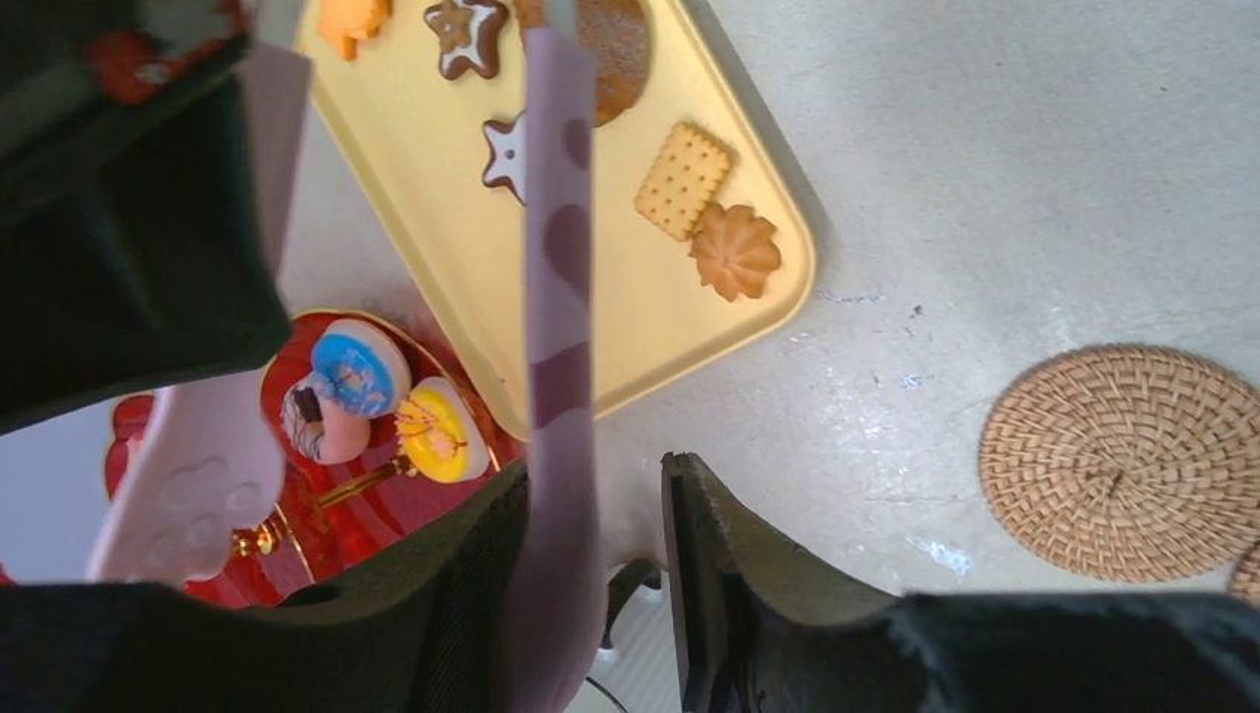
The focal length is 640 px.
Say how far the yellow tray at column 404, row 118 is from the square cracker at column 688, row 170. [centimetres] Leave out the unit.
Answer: 18
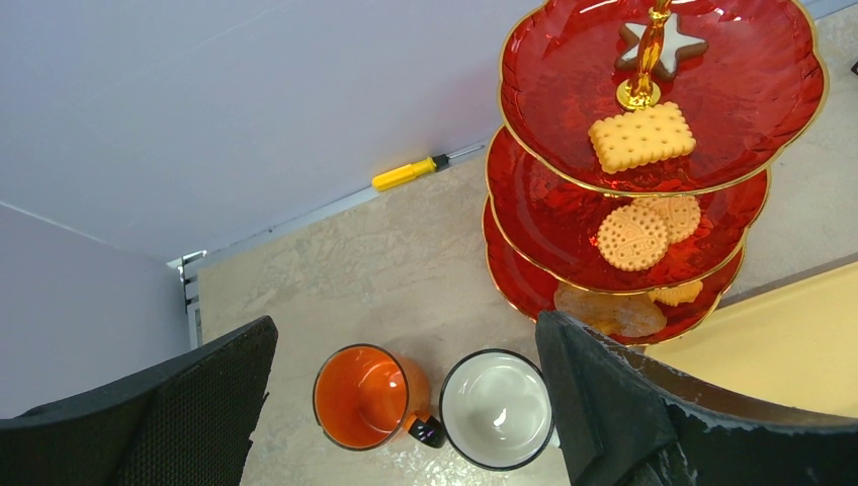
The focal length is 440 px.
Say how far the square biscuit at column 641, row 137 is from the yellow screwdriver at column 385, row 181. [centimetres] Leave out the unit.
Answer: 36
